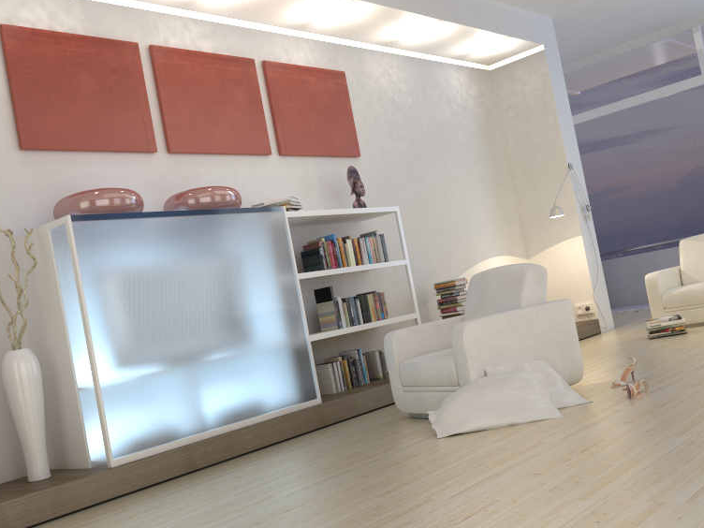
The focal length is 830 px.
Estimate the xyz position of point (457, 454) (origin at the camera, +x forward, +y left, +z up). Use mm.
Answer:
(3902, -497, -898)

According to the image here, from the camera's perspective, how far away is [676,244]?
50.4 ft

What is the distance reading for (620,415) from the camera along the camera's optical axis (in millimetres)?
4116

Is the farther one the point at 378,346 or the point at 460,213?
the point at 460,213

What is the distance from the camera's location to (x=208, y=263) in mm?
5208

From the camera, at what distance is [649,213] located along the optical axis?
15.4m

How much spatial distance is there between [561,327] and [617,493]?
7.79 ft

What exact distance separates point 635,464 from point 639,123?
1354 centimetres

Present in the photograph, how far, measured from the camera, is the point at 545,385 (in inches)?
182

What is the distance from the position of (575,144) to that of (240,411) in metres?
5.71

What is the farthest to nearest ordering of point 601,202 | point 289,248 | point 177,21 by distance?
point 601,202 → point 177,21 → point 289,248

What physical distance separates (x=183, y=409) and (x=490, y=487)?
2297mm

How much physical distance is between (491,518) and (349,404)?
3192mm

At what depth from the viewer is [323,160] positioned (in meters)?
7.21

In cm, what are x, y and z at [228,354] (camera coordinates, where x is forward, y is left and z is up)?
(520, 77, -57)

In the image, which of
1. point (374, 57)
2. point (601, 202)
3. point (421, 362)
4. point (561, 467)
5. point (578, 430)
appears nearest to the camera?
point (561, 467)

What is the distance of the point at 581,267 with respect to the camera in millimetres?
9095

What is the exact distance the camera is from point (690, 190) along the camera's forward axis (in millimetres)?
15387

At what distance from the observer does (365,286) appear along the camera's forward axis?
733 centimetres

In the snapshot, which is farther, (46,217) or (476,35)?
(476,35)

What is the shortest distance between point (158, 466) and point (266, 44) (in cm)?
376

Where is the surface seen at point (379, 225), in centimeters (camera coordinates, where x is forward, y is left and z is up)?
(763, -25, 36)

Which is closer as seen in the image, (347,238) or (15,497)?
(15,497)
